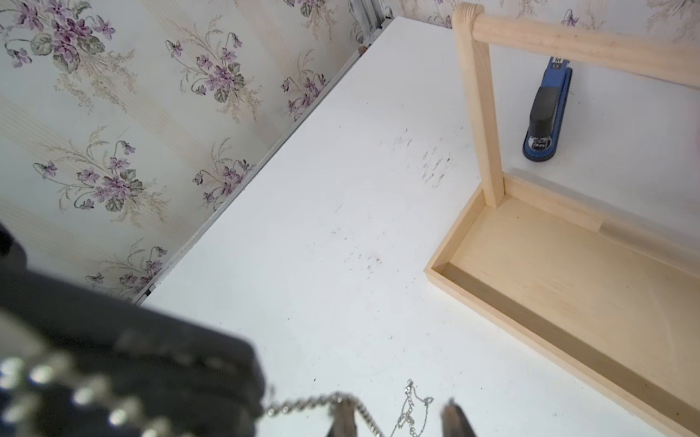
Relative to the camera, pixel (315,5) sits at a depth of 698mm.
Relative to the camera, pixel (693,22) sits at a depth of 387mm.
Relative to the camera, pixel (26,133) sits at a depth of 520mm.
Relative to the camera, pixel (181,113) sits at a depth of 629mm.
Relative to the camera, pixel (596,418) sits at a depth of 313mm.
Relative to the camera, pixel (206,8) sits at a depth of 590mm.
